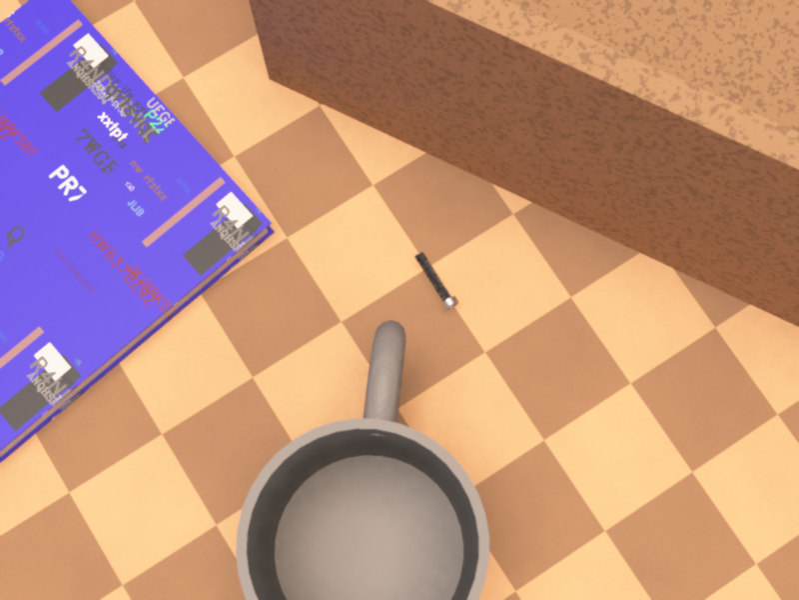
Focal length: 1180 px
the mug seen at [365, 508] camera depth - 42 centimetres
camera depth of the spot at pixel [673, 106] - 33 centimetres
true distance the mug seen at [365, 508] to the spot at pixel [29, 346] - 13 centimetres
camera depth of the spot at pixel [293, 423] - 43 centimetres
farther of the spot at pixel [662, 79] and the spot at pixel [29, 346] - The spot at pixel [29, 346]
